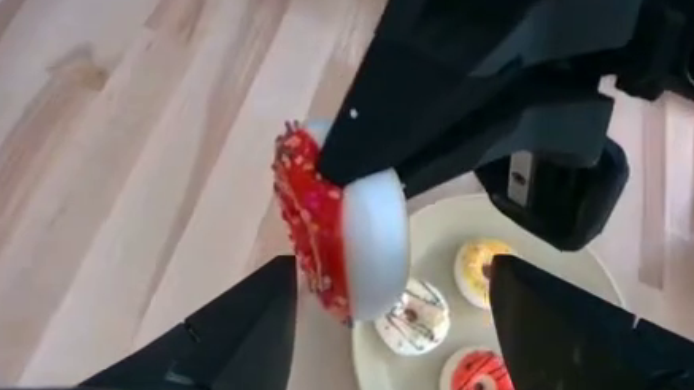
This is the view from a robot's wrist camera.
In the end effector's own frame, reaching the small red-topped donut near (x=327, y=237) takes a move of 0.6 inches left, 0.5 inches up and 0.0 inches back.
